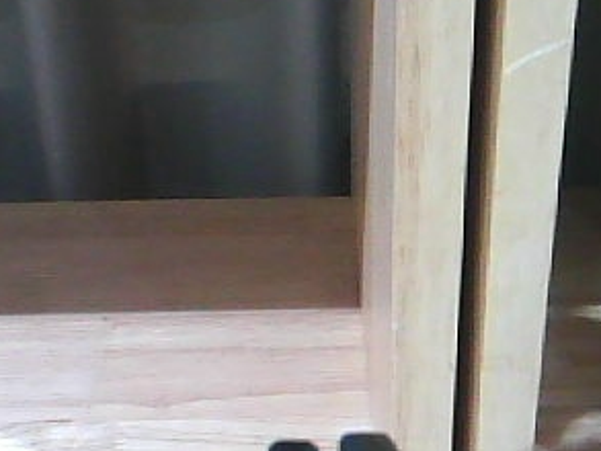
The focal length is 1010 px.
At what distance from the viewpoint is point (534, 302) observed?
0.864 ft

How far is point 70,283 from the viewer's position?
487mm

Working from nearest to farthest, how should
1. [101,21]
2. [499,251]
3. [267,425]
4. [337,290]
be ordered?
1. [499,251]
2. [267,425]
3. [337,290]
4. [101,21]

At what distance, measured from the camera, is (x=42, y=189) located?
65.5 centimetres

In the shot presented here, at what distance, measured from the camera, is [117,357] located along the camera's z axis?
427 millimetres

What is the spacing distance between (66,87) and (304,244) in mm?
203

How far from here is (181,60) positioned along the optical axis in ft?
2.04

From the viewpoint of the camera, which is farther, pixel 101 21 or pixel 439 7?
pixel 101 21

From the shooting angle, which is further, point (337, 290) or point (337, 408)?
point (337, 290)

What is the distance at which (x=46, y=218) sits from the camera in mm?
555

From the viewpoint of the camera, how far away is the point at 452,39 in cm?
23.0

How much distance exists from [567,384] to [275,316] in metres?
0.13

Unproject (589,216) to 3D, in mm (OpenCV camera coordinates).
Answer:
(156, -5, 545)

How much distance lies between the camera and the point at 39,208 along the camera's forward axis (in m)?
0.57

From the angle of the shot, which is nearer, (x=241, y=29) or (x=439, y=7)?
(x=439, y=7)

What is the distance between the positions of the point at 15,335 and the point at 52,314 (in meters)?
0.02

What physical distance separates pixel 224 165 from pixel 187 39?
0.270 ft

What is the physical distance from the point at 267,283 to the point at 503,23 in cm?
26.8

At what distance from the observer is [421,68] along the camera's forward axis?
23.2cm

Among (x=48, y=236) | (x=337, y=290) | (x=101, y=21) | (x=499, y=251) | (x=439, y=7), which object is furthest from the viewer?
(x=101, y=21)

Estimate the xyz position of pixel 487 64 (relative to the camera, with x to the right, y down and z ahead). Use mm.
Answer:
(45, -39, 243)

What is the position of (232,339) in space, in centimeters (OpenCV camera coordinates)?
(-2.9, 4.9, 43.8)

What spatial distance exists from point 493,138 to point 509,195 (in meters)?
0.01
